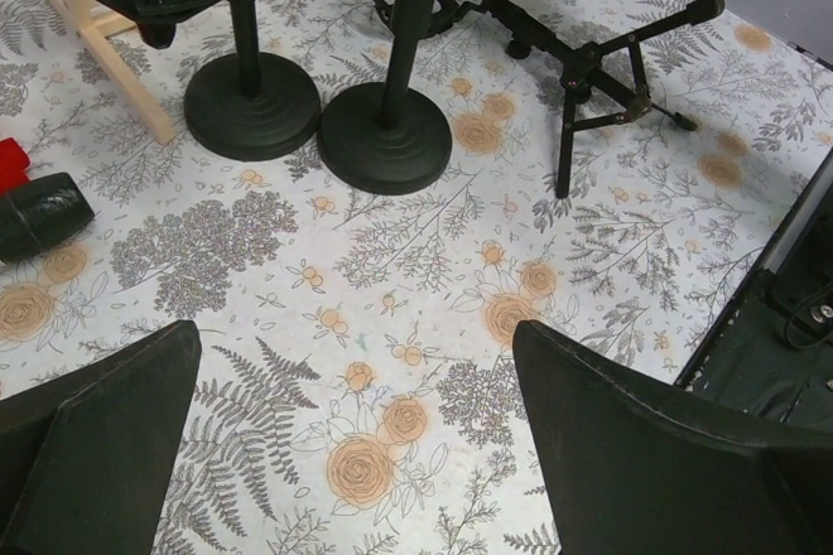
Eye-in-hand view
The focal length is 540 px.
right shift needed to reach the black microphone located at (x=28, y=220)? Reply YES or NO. NO
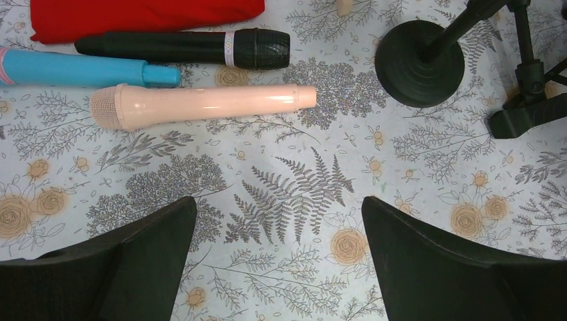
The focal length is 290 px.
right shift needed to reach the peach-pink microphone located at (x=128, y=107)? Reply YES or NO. NO
